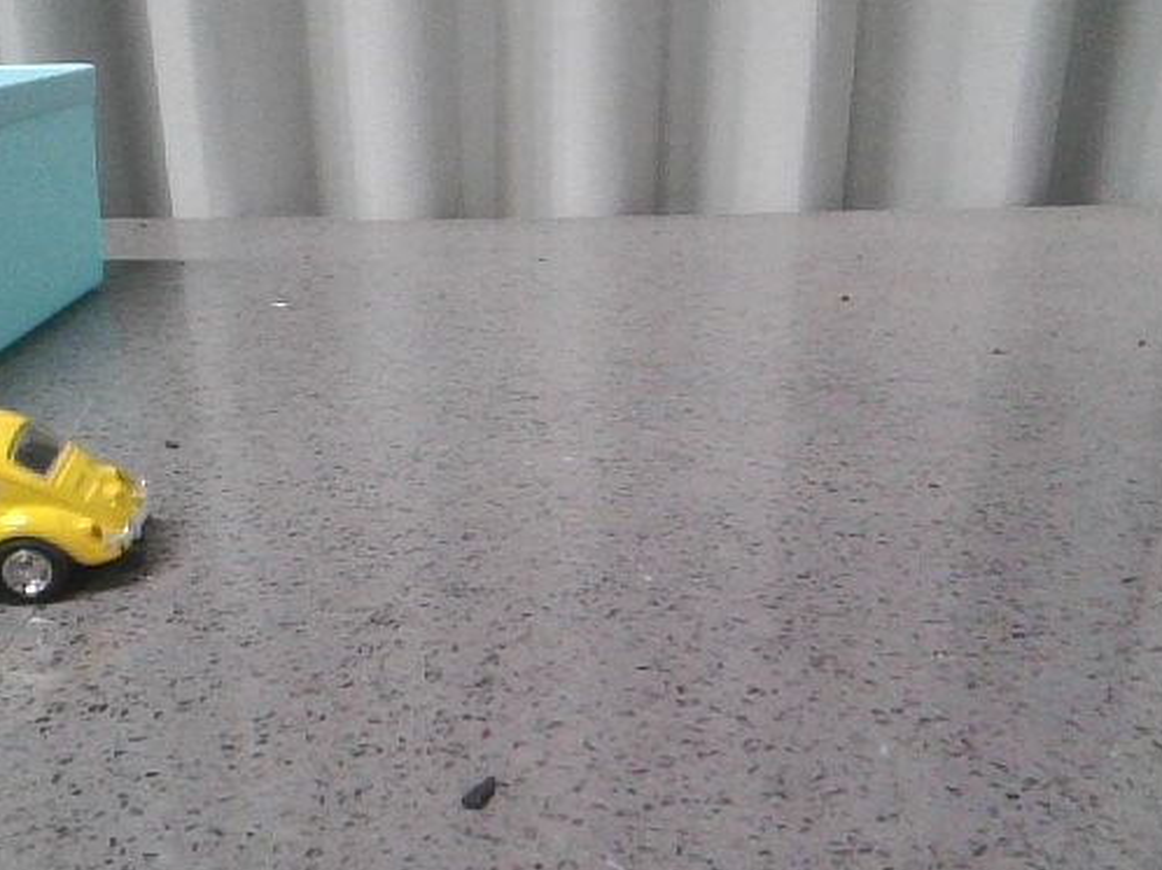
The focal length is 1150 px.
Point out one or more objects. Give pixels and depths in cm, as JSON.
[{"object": "grey pleated curtain", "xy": [236, 75], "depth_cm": 71.8}]
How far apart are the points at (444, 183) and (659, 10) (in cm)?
18.4
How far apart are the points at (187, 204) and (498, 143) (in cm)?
21.1
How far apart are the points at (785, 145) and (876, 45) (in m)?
0.121
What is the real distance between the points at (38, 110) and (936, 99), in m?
0.534
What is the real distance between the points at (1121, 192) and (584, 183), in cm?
34.6
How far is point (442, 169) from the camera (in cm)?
74.6
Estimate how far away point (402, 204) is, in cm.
72.0
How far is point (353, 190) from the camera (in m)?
0.731
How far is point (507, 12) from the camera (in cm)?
75.5
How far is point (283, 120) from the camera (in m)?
0.762
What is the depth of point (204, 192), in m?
0.724
